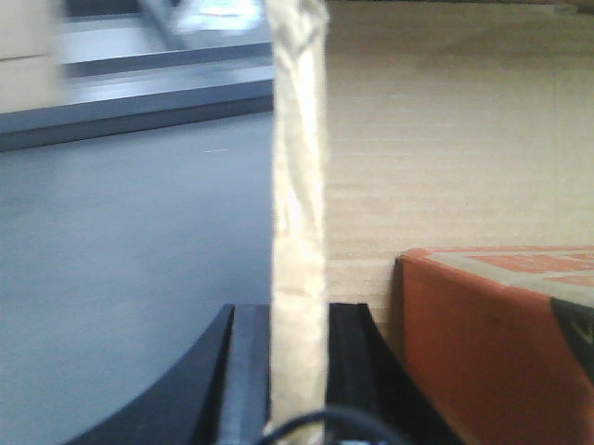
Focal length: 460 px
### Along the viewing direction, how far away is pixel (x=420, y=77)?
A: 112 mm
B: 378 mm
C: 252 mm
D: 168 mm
C

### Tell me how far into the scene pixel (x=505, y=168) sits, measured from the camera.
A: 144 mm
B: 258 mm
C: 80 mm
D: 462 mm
B

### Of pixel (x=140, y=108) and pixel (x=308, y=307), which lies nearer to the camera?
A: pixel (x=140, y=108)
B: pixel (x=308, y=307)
B

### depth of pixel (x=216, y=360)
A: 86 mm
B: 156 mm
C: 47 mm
A

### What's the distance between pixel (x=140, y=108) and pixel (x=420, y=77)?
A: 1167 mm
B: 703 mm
B

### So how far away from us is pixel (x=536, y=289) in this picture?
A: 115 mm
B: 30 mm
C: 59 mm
A

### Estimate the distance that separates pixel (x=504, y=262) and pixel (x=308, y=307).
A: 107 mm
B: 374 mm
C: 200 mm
A

